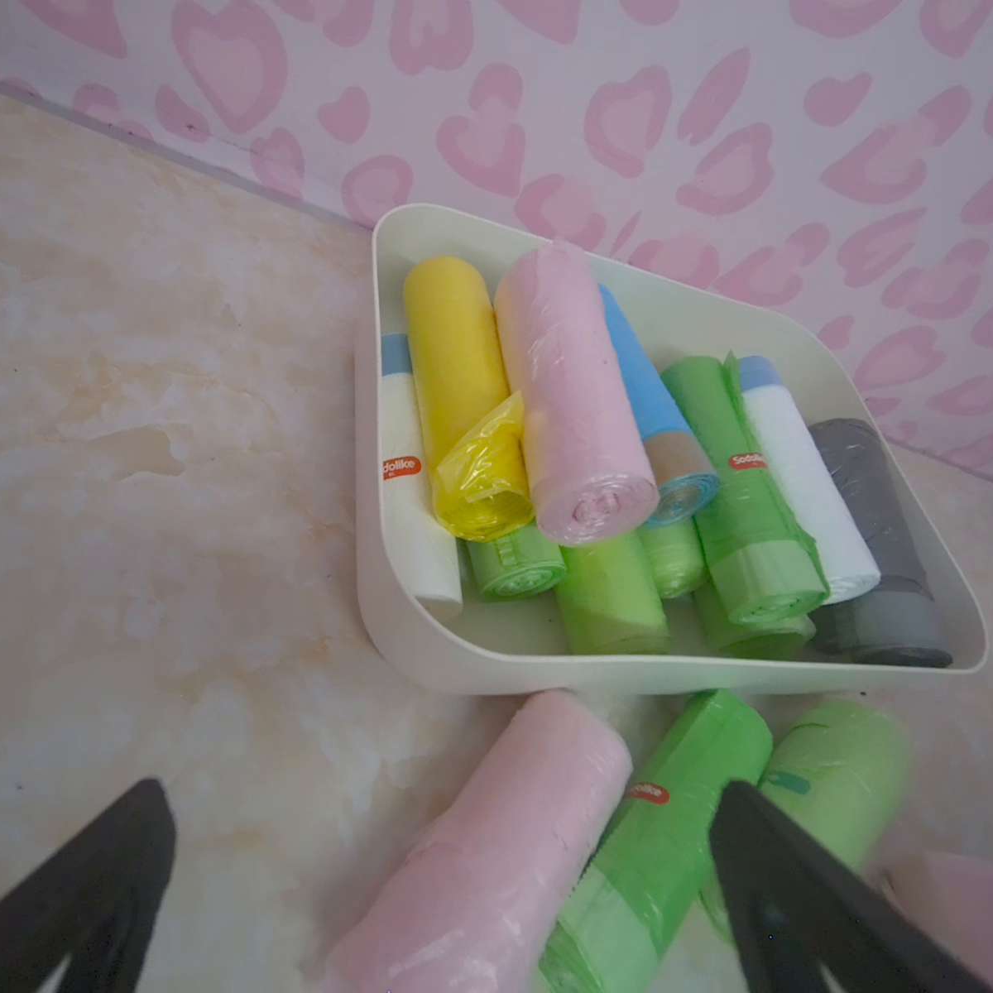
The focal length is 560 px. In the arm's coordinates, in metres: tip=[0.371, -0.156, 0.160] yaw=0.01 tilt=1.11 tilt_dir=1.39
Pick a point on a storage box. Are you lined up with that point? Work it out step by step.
Storage box: at (455, 664)
Spot straight below the gripper: (296, 862)
Gap right in the picture ≈ 0.043 m
Gap up in the picture ≈ 0.060 m
Picture right, in the arm's axes = (cos(yaw), sin(yaw)) = (cos(0.01), sin(0.01)) = (1.000, 0.010)
Picture up, in the arm's axes = (-sin(yaw), cos(yaw)) = (-0.010, 1.000)
Move = gap right × picture right + gap up × picture up = 0.043 × (1.000, 0.010) + 0.060 × (-0.010, 1.000) = (0.042, 0.060) m
Goal = tip + move = (0.371, -0.156) + (0.042, 0.060) = (0.413, -0.096) m
Distance to move = √(0.042² + 0.060²) = 0.073 m
Lined up (within 0.02 m)? 0.073 ≥ 0.02, so no
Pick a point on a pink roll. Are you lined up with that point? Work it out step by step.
Pink roll: at (593, 487)
Spot straight below the gripper: (296, 862)
Gap right in the picture ≈ 0.076 m
Gap up in the picture ≈ 0.108 m
Picture right, in the arm's axes = (cos(yaw), sin(yaw)) = (cos(0.01), sin(0.01)) = (1.000, 0.010)
Picture up, in the arm's axes = (-sin(yaw), cos(yaw)) = (-0.010, 1.000)
Move = gap right × picture right + gap up × picture up = 0.076 × (1.000, 0.010) + 0.108 × (-0.010, 1.000) = (0.075, 0.109) m
Goal = tip + move = (0.371, -0.156) + (0.075, 0.109) = (0.446, -0.047) m
Distance to move = √(0.075² + 0.109²) = 0.132 m
Lined up (within 0.02 m)? 0.132 ≥ 0.02, so no
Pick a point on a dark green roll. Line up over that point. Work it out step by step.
Dark green roll: at (759, 549)
Spot straight below the gripper: (296, 862)
Gap right in the picture ≈ 0.195 m
Gap up in the picture ≈ 0.123 m
Picture right, in the arm's axes = (cos(yaw), sin(yaw)) = (cos(0.01), sin(0.01)) = (1.000, 0.010)
Picture up, in the arm's axes = (-sin(yaw), cos(yaw)) = (-0.010, 1.000)
Move = gap right × picture right + gap up × picture up = 0.195 × (1.000, 0.010) + 0.123 × (-0.010, 1.000) = (0.194, 0.125) m
Goal = tip + move = (0.371, -0.156) + (0.194, 0.125) = (0.565, -0.031) m
Distance to move = √(0.194² + 0.125²) = 0.231 m
Lined up before moving (within 0.02 m)? 0.231 ≥ 0.02, so no
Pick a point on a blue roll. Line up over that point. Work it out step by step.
Blue roll: at (687, 477)
Spot straight below the gripper: (296, 862)
Gap right in the picture ≈ 0.154 m
Gap up in the picture ≈ 0.149 m
Picture right, in the arm's axes = (cos(yaw), sin(yaw)) = (cos(0.01), sin(0.01)) = (1.000, 0.010)
Picture up, in the arm's axes = (-sin(yaw), cos(yaw)) = (-0.010, 1.000)
Move = gap right × picture right + gap up × picture up = 0.154 × (1.000, 0.010) + 0.149 × (-0.010, 1.000) = (0.153, 0.151) m
Goal = tip + move = (0.371, -0.156) + (0.153, 0.151) = (0.524, -0.005) m
Distance to move = √(0.153² + 0.151²) = 0.215 m
Lined up before moving (within 0.02 m)? 0.215 ≥ 0.02, so no
